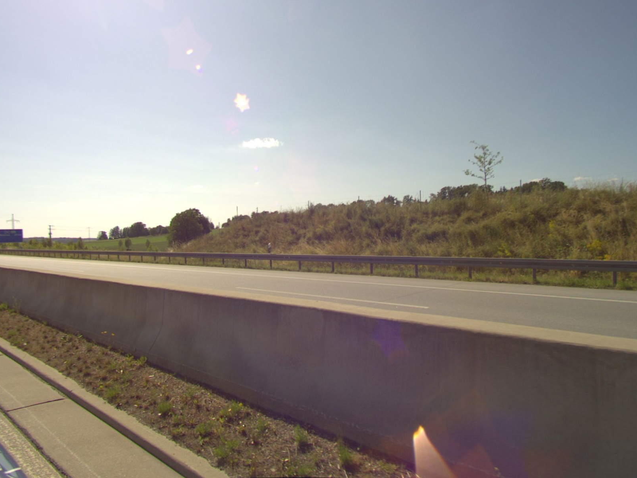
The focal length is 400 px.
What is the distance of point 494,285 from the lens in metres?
12.1

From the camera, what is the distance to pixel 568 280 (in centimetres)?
1248

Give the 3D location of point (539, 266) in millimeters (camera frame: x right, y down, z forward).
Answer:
(6909, 846, 12903)

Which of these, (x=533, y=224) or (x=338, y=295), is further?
(x=533, y=224)

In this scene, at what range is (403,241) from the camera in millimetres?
21695

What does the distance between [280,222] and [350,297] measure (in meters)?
21.9

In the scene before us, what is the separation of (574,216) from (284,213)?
61.8 ft

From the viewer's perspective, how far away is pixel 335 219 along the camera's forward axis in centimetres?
2610

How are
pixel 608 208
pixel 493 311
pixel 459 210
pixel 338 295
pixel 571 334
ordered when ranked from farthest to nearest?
1. pixel 459 210
2. pixel 608 208
3. pixel 338 295
4. pixel 493 311
5. pixel 571 334

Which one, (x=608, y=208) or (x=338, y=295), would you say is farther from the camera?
(x=608, y=208)

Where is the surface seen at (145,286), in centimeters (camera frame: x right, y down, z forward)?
(-558, 149, 1252)

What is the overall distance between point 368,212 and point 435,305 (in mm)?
17997

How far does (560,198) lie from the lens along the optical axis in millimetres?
19370

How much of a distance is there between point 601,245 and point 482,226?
488 cm

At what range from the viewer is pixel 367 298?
9.37 m

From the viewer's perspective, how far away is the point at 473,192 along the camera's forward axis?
72.5 ft

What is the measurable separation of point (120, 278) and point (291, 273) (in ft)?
23.8

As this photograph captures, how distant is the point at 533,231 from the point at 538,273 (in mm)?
3404

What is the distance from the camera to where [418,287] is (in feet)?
38.8

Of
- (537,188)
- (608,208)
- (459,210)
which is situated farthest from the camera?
(459,210)

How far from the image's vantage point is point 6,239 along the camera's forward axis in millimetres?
68667

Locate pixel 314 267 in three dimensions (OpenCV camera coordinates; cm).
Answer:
(-21, 136, 1959)
